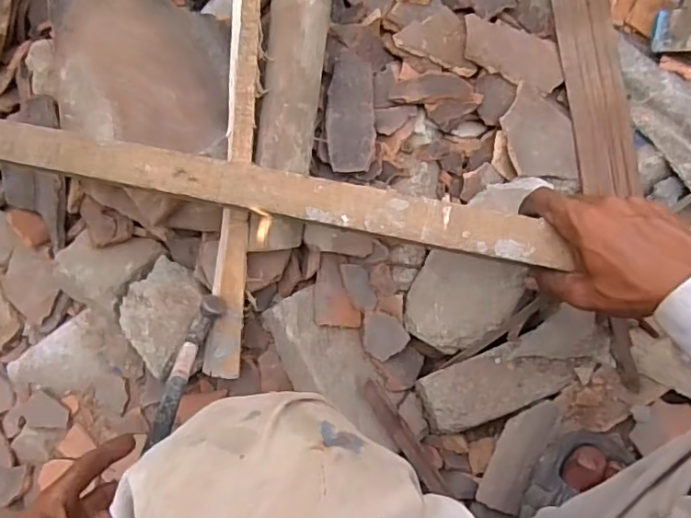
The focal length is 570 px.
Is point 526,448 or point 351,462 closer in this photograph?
point 351,462

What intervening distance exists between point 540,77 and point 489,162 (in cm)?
9.5

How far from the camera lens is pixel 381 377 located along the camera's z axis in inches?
23.79

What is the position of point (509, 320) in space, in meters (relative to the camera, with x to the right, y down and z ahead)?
(0.159, 0.061, 0.575)

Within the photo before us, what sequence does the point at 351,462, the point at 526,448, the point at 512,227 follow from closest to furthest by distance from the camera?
the point at 351,462 → the point at 512,227 → the point at 526,448

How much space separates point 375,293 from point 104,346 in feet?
1.115

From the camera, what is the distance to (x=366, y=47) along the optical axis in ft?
2.126

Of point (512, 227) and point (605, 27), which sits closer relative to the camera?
point (512, 227)

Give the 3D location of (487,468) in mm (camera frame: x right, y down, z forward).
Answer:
(143, 214, 594)

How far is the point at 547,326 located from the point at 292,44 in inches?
14.90

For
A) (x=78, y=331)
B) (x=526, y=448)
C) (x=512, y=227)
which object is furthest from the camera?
(x=78, y=331)

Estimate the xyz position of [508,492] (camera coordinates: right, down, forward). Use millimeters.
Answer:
(162, 235, 586)

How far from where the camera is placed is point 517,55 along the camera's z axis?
1.976 ft

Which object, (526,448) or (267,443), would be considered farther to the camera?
(526,448)

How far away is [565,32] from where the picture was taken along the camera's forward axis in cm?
61.0

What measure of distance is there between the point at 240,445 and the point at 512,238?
324 millimetres

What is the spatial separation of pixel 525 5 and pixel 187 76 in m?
0.372

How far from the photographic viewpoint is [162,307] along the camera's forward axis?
24.07 inches

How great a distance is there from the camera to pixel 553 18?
620 millimetres

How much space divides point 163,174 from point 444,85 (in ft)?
1.016

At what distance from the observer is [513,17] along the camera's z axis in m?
0.637

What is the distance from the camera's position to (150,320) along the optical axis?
0.611 m

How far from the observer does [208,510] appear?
0.185m
